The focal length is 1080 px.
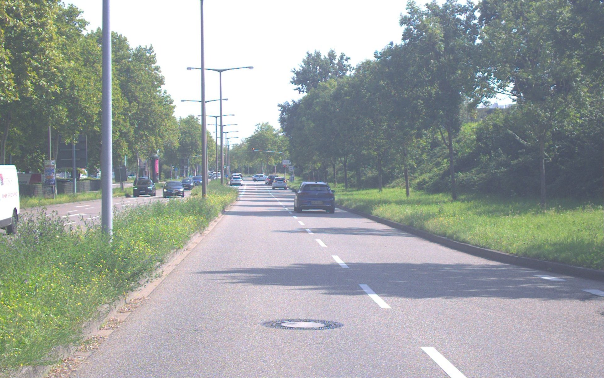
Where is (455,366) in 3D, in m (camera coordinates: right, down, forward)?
(1.28, 1.48, 8.89)

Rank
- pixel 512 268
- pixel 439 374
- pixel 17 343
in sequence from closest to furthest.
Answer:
pixel 17 343 → pixel 439 374 → pixel 512 268

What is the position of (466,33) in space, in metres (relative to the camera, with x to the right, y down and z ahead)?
(7.47, -6.73, 48.23)

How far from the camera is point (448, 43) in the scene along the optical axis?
46.7 metres

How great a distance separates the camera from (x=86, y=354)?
9.10 m

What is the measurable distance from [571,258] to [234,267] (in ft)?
19.1

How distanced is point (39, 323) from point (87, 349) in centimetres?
45

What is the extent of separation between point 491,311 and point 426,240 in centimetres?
1556

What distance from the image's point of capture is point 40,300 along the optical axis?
34.0 feet

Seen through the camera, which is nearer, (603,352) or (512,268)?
(603,352)

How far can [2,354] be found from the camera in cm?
753

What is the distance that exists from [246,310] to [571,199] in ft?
87.9

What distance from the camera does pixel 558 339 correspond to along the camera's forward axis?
1060 cm

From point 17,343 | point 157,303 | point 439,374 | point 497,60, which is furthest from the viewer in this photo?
point 497,60

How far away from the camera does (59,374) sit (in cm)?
818

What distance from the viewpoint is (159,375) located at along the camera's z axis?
8390mm

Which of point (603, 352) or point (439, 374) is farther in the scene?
point (603, 352)

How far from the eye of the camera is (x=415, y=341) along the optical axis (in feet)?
34.0

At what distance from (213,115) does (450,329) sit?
4031cm

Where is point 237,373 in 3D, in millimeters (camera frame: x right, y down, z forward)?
(-488, 1461, 8414)

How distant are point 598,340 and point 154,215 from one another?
18842mm

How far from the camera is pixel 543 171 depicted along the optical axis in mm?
41655

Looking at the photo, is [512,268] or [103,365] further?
[512,268]
